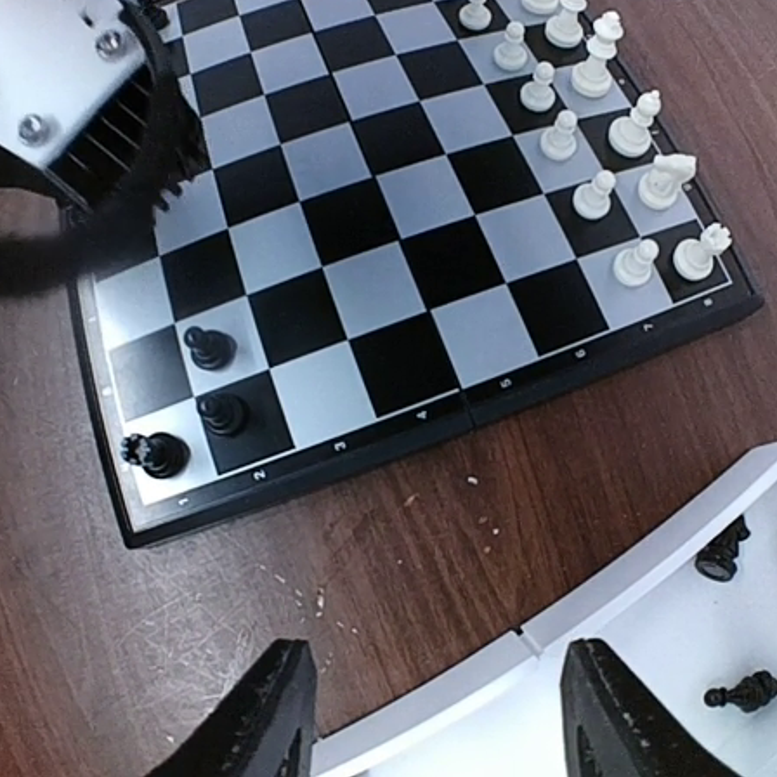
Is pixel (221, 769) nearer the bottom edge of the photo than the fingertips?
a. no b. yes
b
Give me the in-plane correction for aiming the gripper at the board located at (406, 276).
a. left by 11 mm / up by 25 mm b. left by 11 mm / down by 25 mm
a
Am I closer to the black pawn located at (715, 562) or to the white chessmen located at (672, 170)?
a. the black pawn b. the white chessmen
a
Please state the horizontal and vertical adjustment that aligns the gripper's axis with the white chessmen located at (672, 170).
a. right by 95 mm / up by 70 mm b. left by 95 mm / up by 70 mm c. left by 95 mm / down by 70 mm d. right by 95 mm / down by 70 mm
a
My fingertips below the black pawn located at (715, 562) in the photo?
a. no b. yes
b
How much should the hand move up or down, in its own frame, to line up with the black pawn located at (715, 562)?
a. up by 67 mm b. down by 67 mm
b
